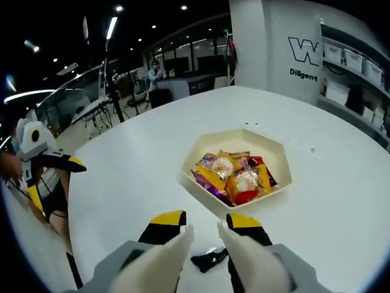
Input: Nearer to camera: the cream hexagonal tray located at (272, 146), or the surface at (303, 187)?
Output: surface at (303, 187)
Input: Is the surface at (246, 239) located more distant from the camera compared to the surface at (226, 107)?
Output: no
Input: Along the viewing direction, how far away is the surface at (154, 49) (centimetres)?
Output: 430.4
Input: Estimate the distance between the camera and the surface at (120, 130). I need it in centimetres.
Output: 51.7
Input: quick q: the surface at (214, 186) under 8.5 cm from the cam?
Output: no
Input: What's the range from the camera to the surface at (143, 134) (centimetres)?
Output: 44.6
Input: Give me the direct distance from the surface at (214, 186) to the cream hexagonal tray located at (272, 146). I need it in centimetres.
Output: 17.9
